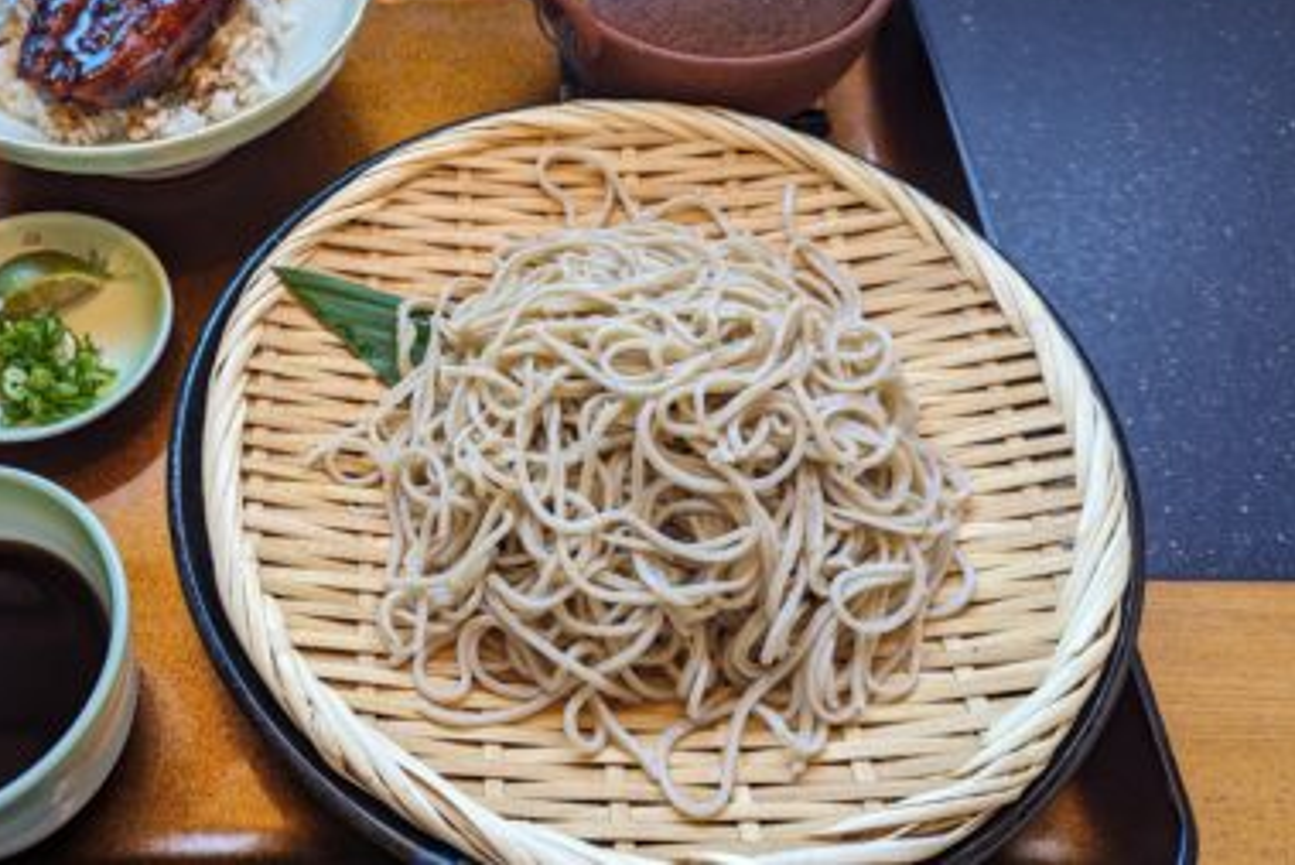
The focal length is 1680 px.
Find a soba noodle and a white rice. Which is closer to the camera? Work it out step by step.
Soba noodle: pixel (661, 494), depth ≈ 42.4 cm
White rice: pixel (172, 107), depth ≈ 52.8 cm
Comparison: 42.4 < 52.8
Closer: soba noodle
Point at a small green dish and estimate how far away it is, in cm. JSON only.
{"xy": [97, 316], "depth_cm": 50.5}
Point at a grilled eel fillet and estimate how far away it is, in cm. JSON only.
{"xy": [128, 11], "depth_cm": 52.1}
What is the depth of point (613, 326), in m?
0.436
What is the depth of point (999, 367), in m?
0.450
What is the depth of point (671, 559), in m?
0.417
